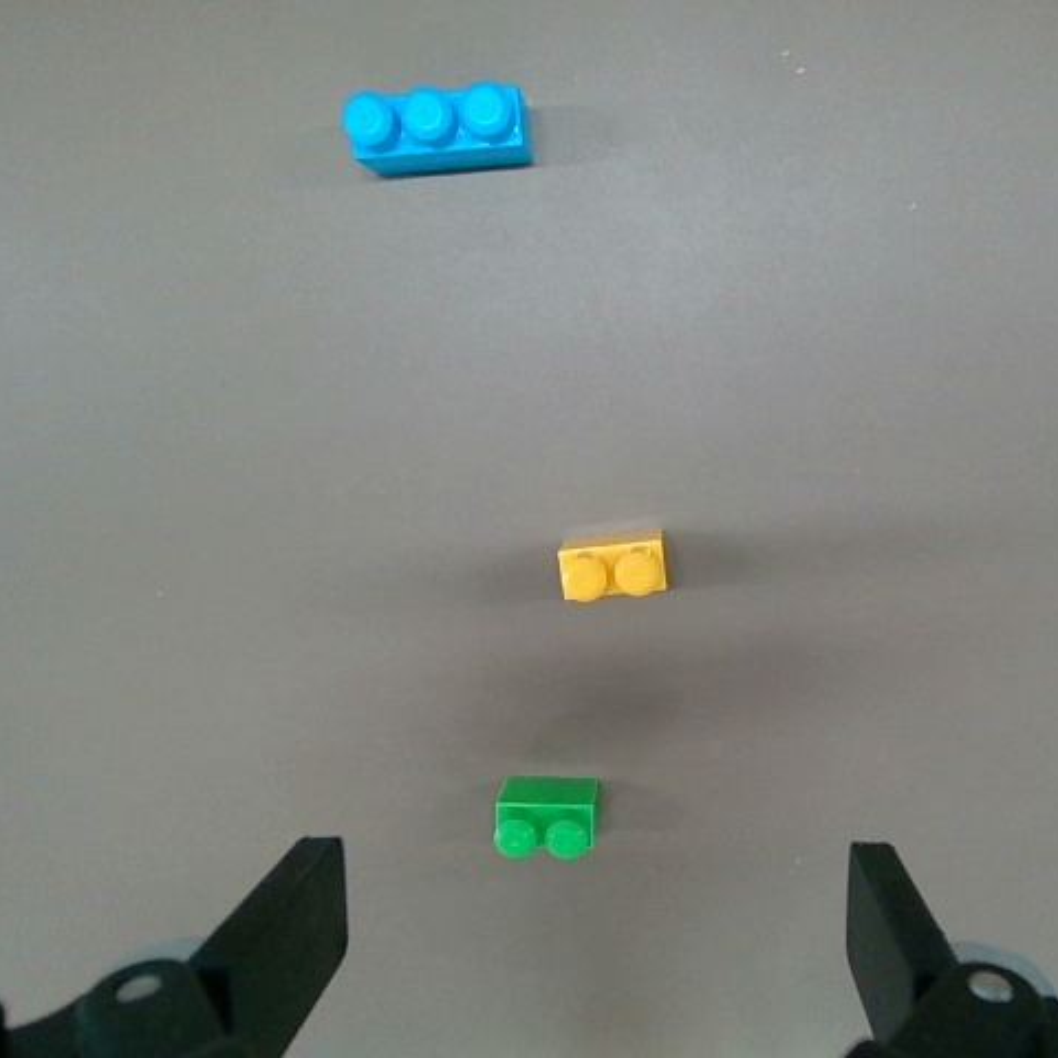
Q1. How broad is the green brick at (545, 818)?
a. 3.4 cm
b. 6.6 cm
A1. b.

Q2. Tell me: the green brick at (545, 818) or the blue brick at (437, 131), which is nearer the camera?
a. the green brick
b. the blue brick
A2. b.

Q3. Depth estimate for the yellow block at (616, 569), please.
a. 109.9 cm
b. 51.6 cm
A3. b.

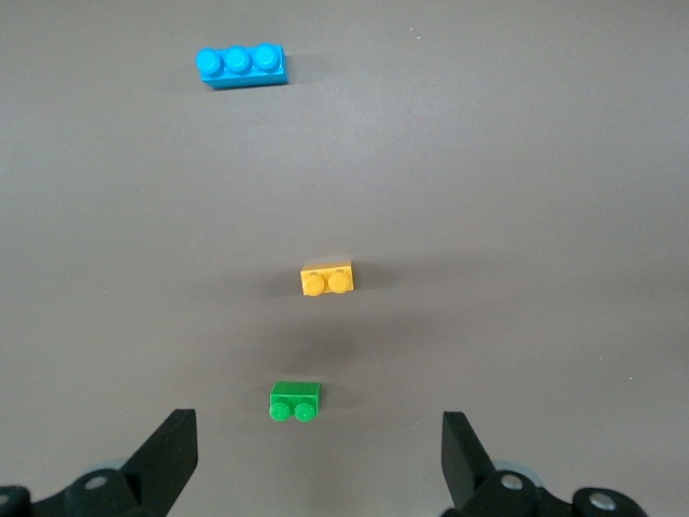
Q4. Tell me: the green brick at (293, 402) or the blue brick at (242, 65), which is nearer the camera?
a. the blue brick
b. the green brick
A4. a.

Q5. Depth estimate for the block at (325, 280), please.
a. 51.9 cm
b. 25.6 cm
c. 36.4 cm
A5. a.

